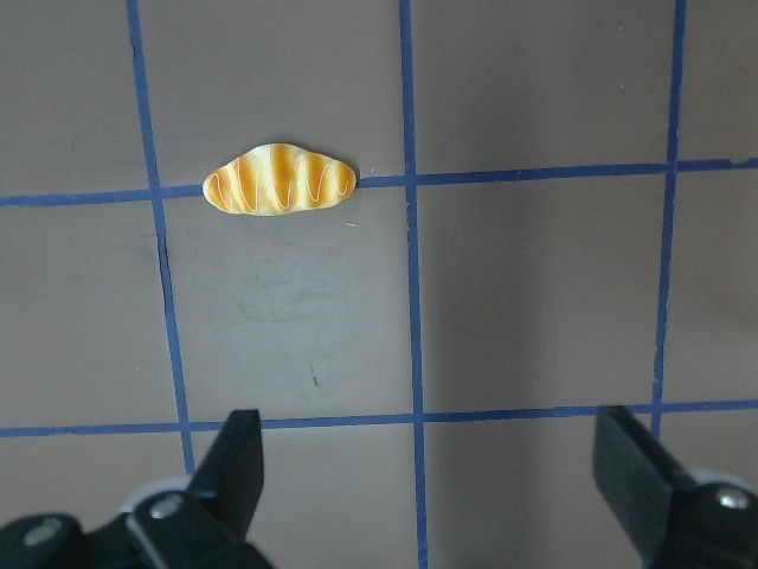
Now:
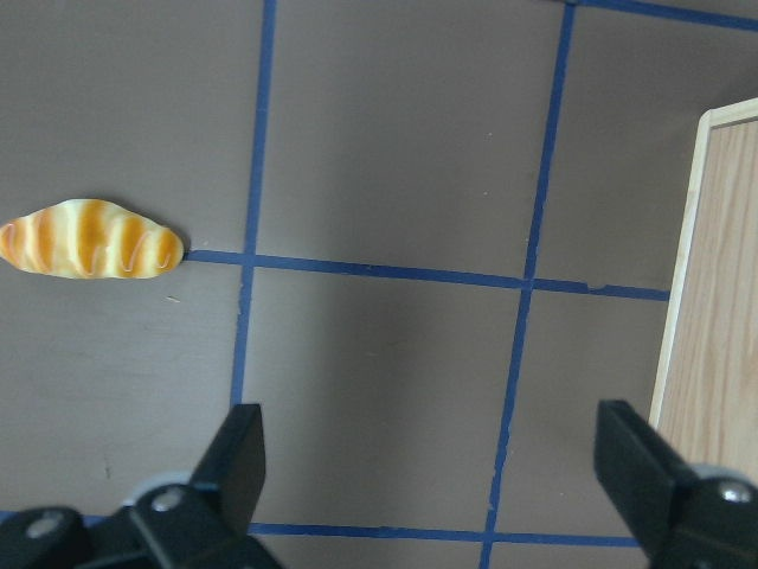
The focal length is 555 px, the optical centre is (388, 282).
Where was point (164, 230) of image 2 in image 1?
[338, 163]
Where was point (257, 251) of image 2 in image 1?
[417, 172]
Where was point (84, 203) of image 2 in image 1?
[271, 147]
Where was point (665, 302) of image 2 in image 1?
out of view
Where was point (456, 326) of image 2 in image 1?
[606, 216]
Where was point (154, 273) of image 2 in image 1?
[337, 200]
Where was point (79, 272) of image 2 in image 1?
[277, 207]
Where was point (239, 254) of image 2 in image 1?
[402, 176]
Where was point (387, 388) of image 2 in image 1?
[547, 281]
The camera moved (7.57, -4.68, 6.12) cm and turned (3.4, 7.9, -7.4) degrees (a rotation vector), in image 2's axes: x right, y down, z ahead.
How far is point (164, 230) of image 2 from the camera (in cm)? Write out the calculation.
Same point in image 1: (338, 163)
Lens distortion: small
With the camera's turn undone = (338, 163) rotated by (-3.4, -7.9, 7.4) degrees = (275, 185)
Disparity in x = 275 - 164 = 111 px
Pixels from centre = 275 - 388 = -113 px
Depth = (focal length * move right - pixels from centre * move ahead) / disparity = (555 * 7.57 - (-113) * 6.12) / 111 = (4201.35 - (-691.56)) / 111 = 4892.91 / 111 = 44.1 cm
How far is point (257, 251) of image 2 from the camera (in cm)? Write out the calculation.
Same point in image 1: (417, 172)
Lens distortion: small
With the camera's turn undone = (417, 172) rotated by (-3.4, -7.9, 7.4) degrees = (352, 205)
Disparity in x = 352 - 257 = 95 px
Pixels from centre = 352 - 388 = -36 px
Depth = (focal length * move right - pixels from centre * move ahead) / disparity = (555 * 7.57 - (-36) * 6.12) / 95 = (4201.35 - (-220.32)) / 95 = 4421.67 / 95 = 46.5 cm
